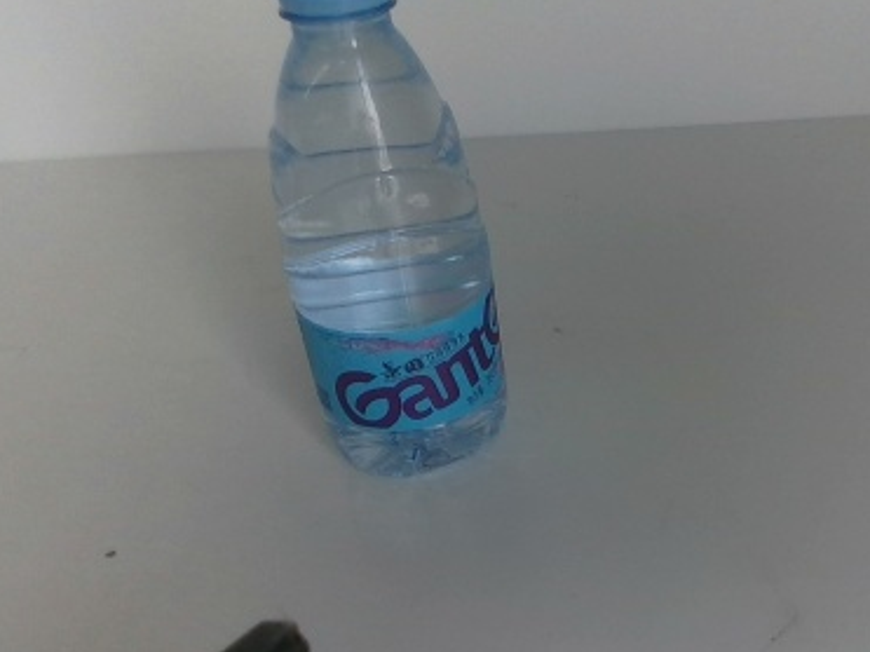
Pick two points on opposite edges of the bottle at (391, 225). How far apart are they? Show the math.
Real span ≈ 6.1 cm
Opposite edges: (283, 241), (478, 213)
Apparent span = √((478 − 283)² + (241 − 213)²) = 197 px
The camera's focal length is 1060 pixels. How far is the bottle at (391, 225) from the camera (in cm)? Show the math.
Distance from the camera = focal length × real span ÷ apparent span = 1060 × 6.1 ÷ 197 = 32.8 cm
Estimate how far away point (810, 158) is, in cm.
58.3
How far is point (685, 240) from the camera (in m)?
0.51
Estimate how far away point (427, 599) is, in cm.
31.8
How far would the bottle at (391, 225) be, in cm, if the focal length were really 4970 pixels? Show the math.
Distance from the camera = focal length × real span ÷ apparent span = 4970 × 6.1 ÷ 197 = 153.9 cm
